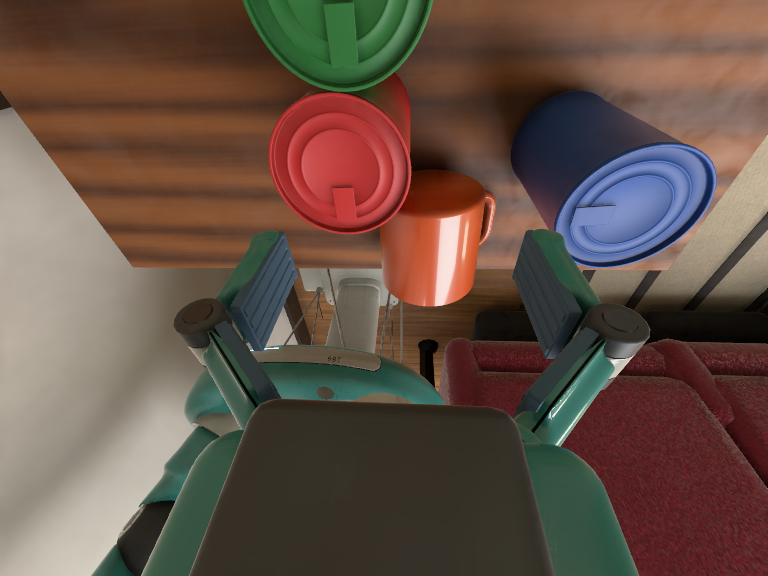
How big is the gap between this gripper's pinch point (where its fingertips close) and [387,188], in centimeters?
8.3

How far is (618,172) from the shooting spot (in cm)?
18.6

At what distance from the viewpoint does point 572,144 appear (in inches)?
8.35

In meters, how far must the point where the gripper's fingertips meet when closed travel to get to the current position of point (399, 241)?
0.142

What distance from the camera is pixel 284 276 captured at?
0.130 m

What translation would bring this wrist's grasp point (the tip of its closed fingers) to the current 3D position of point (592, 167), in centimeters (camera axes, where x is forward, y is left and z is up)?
(5.1, -11.6, 5.7)

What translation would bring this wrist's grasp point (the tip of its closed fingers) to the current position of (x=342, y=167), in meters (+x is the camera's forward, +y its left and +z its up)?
(0.059, 0.033, 0.059)

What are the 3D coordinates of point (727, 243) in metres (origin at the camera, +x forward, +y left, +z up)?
(1.205, -1.316, 0.170)

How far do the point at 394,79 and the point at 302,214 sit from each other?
0.135m

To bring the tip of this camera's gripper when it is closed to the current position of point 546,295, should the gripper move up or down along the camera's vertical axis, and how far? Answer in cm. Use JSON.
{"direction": "down", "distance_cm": 1.8}

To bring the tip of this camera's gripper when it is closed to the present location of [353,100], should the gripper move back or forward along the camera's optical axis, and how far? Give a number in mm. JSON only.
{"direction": "forward", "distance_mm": 34}

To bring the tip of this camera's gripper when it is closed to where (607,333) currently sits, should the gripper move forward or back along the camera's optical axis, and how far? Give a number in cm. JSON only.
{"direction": "back", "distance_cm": 5.2}

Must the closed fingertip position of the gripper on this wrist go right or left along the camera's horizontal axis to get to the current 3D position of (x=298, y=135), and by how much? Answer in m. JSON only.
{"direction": "left", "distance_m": 0.057}

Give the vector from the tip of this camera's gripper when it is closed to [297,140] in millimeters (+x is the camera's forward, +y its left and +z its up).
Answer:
(50, 59, 72)

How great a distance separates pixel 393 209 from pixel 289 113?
82mm

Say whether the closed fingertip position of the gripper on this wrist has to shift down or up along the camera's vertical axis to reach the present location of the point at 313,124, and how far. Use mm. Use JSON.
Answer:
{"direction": "up", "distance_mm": 78}

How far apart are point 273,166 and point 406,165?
8.2 cm

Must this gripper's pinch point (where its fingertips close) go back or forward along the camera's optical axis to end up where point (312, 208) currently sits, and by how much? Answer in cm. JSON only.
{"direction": "forward", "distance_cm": 8.0}

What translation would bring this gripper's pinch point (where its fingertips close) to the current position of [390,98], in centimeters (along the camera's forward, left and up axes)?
(6.7, 0.4, 10.7)

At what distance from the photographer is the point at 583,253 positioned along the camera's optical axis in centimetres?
22.6
